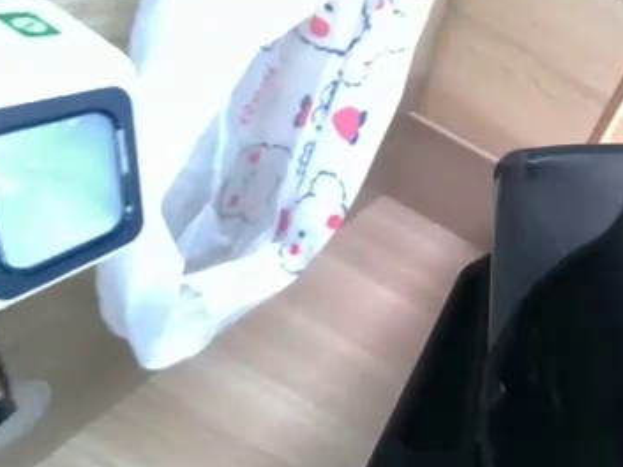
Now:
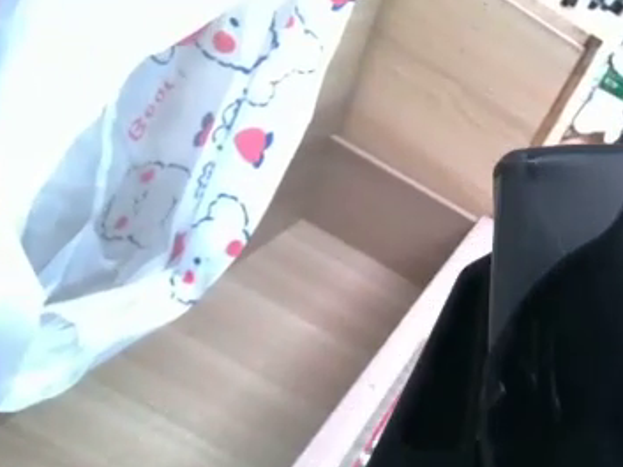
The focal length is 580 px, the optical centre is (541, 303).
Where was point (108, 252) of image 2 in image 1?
[223, 229]
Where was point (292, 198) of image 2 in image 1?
[377, 173]
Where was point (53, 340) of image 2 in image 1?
[188, 308]
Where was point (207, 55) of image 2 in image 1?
[304, 40]
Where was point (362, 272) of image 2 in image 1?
[440, 244]
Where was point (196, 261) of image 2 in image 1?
[301, 234]
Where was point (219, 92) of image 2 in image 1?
[316, 75]
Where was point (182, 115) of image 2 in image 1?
[283, 98]
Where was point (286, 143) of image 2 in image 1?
[379, 120]
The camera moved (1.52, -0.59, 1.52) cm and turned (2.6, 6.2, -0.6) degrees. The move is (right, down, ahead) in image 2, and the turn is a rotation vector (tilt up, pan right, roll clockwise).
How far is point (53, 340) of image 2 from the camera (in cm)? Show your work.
Match in image 1: (188, 308)
Lens distortion: too large to triangulate
Estimated depth ≈ 38.1 cm
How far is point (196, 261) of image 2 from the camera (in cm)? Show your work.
Match in image 1: (301, 234)
Lens distortion: small
Without the rotation = (301, 234) rotated by (-2.6, -6.2, 0.6) degrees = (226, 255)
Parallax in x = 226 − 196 = 30 px
Pixels from centre = 226 − 541 = -315 px
Depth = (focal length × move right − pixels from centre × move ahead) / parallax = (580 × 1.52 − (-315) × 1.52) / 30 = (881.6 − (-478.8)) / 30 = 1360.4 / 30 = 45.3 cm
